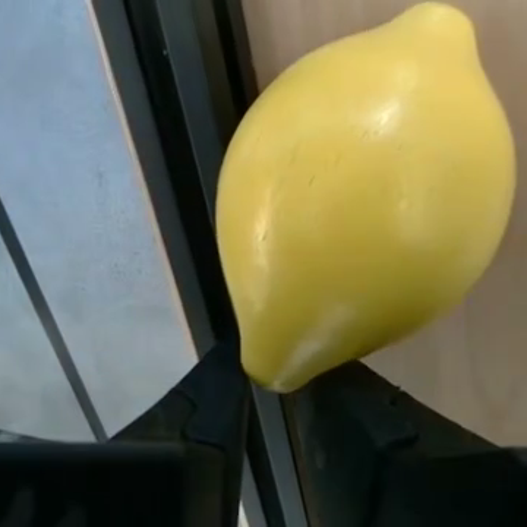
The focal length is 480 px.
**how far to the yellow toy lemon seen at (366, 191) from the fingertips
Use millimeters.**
52 mm in a straight line.

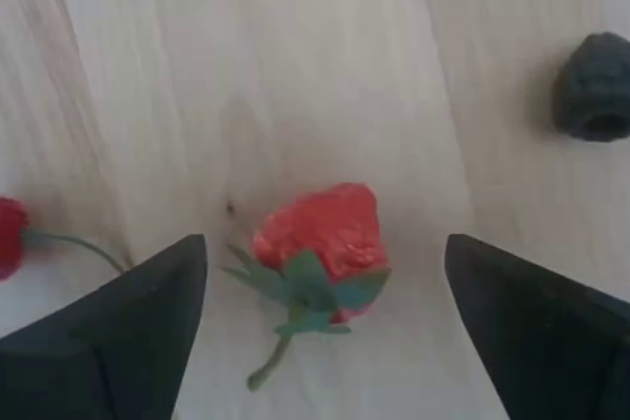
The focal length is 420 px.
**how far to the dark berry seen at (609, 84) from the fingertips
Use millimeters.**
77 mm in a straight line.

